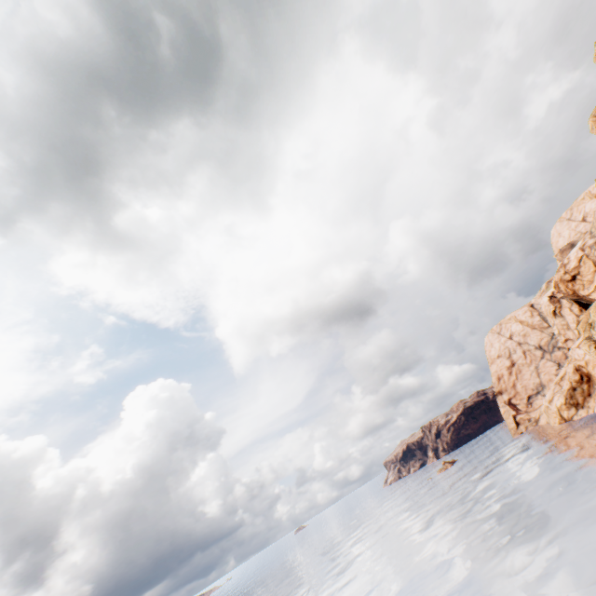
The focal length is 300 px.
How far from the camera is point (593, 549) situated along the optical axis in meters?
22.3

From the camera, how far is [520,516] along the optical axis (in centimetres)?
3472

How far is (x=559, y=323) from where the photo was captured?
2881 inches

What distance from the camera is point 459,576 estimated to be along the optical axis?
98.8 ft

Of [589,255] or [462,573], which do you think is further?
[589,255]

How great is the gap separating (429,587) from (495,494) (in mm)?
22314

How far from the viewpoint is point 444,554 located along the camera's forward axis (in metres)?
37.3

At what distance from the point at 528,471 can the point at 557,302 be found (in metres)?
45.6

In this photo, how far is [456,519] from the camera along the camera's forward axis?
4697cm

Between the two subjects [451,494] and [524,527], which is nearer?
[524,527]

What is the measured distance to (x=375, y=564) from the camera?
50.0m

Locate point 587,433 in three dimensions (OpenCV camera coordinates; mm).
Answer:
(46514, 21797, 47938)

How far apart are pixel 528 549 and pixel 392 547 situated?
34.5 metres

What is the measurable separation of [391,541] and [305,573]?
121 ft

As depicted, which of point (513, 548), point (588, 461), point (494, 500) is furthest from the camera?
point (494, 500)

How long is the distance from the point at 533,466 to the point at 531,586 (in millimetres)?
33878

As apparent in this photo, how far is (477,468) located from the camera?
7225 centimetres

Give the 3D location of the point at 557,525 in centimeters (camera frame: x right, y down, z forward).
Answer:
(2445, 2147, 2809)

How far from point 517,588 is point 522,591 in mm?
906

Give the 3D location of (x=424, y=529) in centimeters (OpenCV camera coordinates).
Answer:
(2212, 4058, 5225)

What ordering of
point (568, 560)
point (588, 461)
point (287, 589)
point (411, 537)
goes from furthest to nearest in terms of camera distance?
1. point (287, 589)
2. point (411, 537)
3. point (588, 461)
4. point (568, 560)

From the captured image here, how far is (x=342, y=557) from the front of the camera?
2773 inches

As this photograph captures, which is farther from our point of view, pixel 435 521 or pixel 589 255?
pixel 589 255
